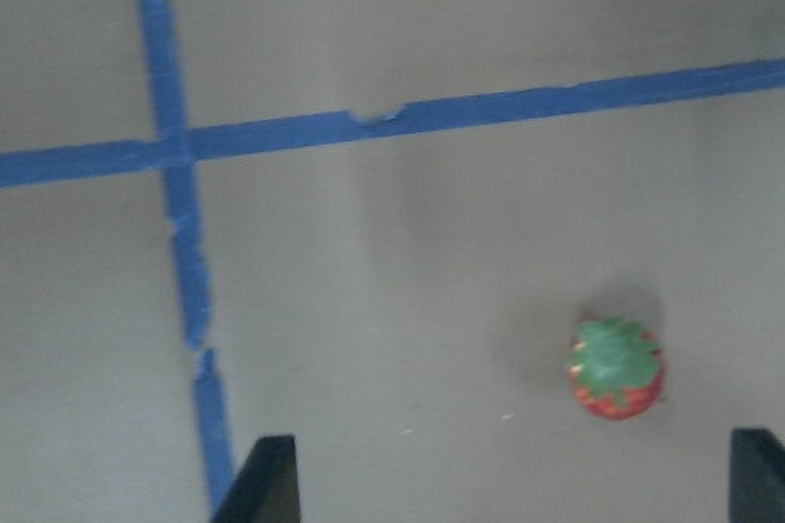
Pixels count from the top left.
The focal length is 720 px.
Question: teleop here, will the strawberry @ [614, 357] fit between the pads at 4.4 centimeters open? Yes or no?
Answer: yes

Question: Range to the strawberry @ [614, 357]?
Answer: about 21.9 centimeters

